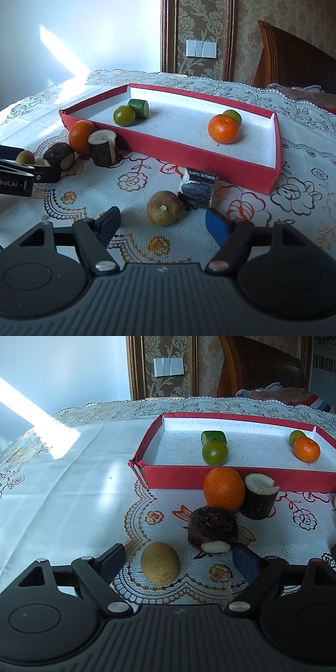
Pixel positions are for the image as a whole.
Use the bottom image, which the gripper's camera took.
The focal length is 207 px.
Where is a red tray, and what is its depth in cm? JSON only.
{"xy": [301, 480], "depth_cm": 20.5}
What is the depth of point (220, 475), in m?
0.17
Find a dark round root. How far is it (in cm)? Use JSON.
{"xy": [213, 528], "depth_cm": 15.6}
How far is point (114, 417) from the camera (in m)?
0.46
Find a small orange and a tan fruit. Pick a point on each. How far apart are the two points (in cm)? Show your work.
Small orange: pixel (306, 449), depth ~ 25.7 cm
Tan fruit: pixel (160, 563), depth ~ 13.1 cm
Gap in the image plane ~ 23.0 cm
Depth gap = 25.7 - 13.1 = 12.6 cm
Distance = sqrt(gap in the image plane**2 + depth gap**2) = sqrt(23.0**2 + 12.6**2) = 26.2 cm
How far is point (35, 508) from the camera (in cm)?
20.1
